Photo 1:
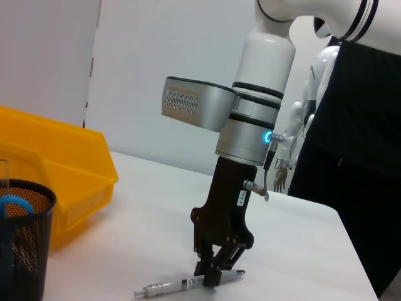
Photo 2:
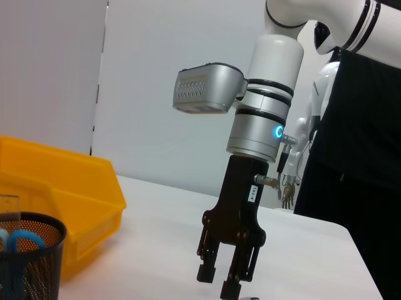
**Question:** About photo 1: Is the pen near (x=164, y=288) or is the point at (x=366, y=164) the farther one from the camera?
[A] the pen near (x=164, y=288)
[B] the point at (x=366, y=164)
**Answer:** B

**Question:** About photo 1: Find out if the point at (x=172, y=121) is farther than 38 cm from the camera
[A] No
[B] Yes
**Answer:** B

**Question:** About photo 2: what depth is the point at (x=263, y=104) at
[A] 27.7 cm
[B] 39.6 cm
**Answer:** B

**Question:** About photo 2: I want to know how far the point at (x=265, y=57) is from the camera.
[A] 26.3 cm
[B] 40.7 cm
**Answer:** B

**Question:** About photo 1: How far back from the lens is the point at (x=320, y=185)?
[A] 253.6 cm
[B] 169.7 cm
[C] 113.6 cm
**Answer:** C

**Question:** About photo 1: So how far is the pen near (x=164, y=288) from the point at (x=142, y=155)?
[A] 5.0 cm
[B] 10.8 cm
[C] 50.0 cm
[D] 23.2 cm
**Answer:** C

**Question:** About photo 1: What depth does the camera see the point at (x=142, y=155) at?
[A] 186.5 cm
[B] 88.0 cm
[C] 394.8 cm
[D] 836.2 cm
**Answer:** B

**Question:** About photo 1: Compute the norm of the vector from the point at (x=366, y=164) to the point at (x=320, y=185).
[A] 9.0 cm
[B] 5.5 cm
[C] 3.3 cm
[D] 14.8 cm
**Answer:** D

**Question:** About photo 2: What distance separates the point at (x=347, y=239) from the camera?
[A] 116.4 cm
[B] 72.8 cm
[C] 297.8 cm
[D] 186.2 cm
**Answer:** B

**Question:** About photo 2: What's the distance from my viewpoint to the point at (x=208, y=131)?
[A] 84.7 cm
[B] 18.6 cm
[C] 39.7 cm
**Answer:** A

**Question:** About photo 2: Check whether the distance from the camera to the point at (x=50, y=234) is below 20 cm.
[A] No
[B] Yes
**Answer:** A

